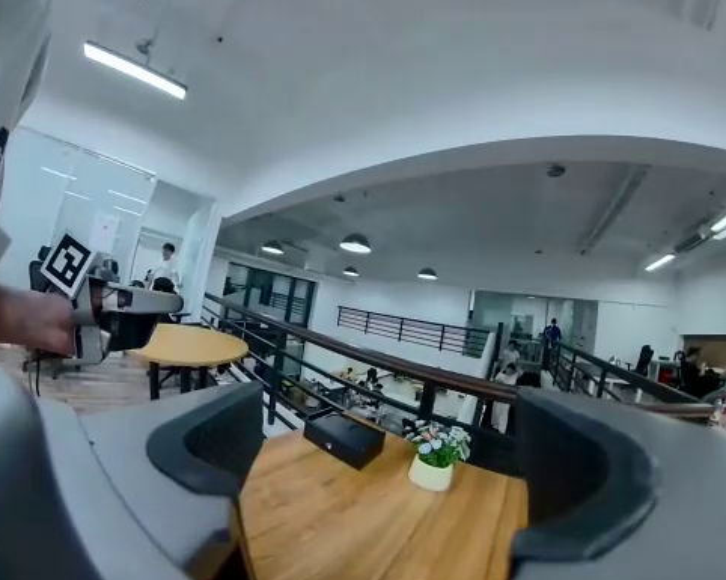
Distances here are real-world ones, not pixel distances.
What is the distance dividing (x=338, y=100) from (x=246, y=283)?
241.20 inches

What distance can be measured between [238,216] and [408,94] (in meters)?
2.664

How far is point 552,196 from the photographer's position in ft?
9.550

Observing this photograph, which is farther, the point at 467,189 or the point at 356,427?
the point at 467,189

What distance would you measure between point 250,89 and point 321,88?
3.527 ft

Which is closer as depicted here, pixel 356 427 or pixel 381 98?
pixel 356 427

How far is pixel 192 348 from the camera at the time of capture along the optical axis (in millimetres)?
1383

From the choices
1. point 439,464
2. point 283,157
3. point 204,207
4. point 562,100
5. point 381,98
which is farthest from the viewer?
point 204,207

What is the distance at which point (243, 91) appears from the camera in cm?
234.9

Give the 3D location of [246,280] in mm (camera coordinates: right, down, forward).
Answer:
(-3638, -261, 6787)

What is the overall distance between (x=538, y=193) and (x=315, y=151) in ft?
11.591

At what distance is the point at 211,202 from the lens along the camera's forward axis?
3.124 m

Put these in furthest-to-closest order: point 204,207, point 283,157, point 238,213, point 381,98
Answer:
point 204,207 > point 238,213 > point 283,157 > point 381,98

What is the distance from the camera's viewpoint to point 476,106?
1014mm

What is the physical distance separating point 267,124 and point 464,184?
3.347m

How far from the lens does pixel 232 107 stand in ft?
8.647

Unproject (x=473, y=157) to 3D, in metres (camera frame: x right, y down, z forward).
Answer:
(0.611, -0.746, 1.076)

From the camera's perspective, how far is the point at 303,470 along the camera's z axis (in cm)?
56.6

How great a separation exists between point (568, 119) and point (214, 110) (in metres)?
4.264

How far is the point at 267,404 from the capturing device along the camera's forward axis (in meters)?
1.914

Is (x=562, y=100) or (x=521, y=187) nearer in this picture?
(x=562, y=100)

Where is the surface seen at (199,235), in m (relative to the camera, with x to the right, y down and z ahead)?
(-2.580, -0.823, 3.169)

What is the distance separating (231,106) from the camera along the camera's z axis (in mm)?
2610
